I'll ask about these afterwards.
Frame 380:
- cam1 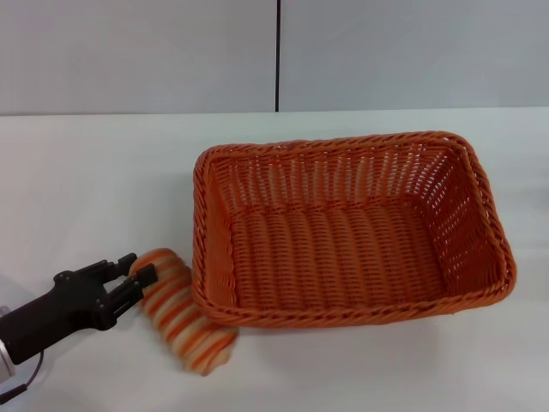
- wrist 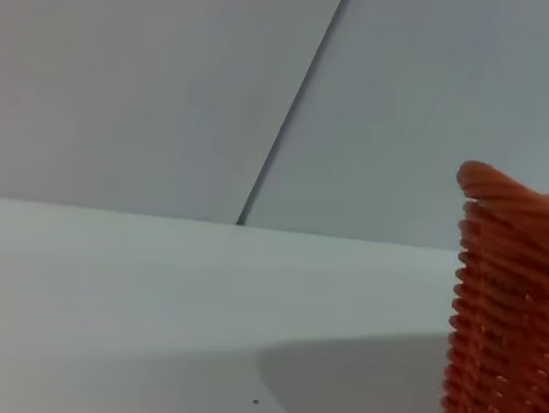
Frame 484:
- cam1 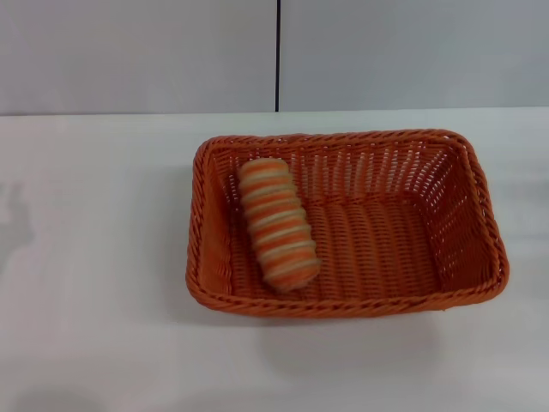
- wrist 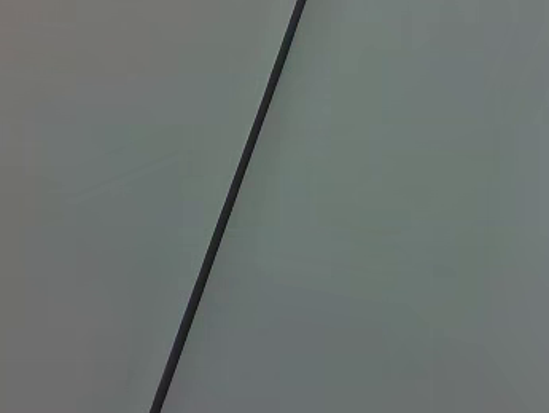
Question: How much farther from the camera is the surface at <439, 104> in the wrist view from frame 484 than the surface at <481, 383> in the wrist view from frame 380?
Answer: 181 mm

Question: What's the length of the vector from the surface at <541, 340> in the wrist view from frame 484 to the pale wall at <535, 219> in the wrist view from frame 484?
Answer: approx. 55 mm

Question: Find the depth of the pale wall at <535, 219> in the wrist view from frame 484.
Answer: approx. 436 mm

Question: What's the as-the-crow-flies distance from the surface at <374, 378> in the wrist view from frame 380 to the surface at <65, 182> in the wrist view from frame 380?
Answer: approx. 140 mm

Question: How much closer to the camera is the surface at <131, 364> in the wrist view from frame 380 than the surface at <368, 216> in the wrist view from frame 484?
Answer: 142 mm

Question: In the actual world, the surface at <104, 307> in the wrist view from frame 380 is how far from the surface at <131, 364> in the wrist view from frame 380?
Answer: approx. 33 mm

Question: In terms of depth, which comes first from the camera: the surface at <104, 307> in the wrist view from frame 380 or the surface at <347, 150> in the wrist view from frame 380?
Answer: the surface at <104, 307> in the wrist view from frame 380

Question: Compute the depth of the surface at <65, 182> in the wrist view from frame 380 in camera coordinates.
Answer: approx. 378 mm

